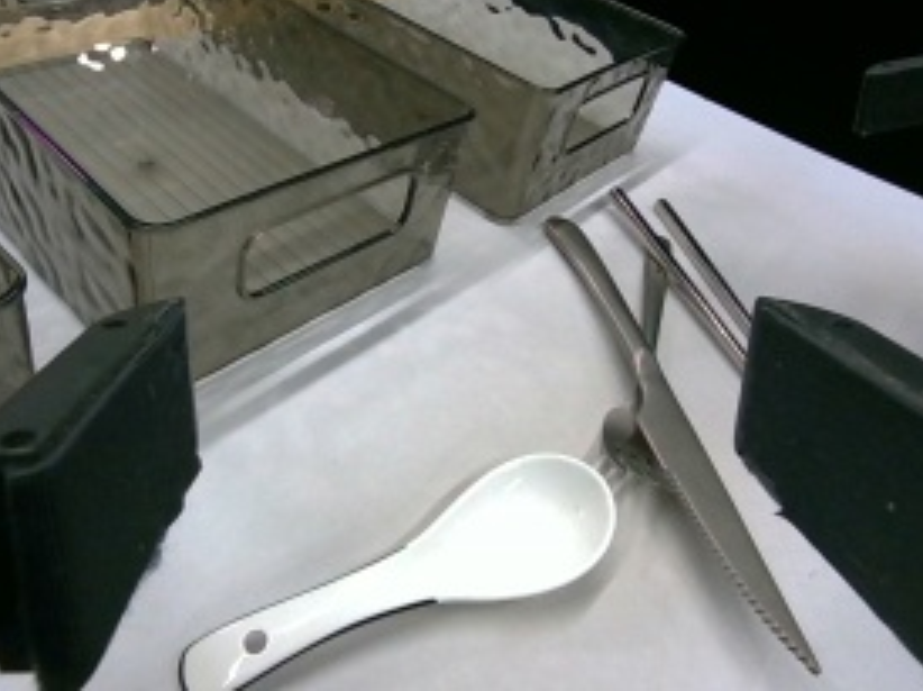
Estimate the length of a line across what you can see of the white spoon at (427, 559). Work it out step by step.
Real span ≈ 12.4 cm
Edges: (212, 631), (612, 498)
Span in pixels = √((612 − 212)² + (631 − 498)²) = 422 px
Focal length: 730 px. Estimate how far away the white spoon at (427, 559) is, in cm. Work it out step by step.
Distance from the camera = focal length × real span / span in pixels = 730 × 12.4 / 422 = 21.5 cm
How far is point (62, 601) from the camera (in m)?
0.066
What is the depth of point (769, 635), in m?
0.230
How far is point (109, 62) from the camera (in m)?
0.430
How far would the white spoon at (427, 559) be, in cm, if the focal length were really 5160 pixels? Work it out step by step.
Distance from the camera = focal length × real span / span in pixels = 5160 × 12.4 / 422 = 151.6 cm
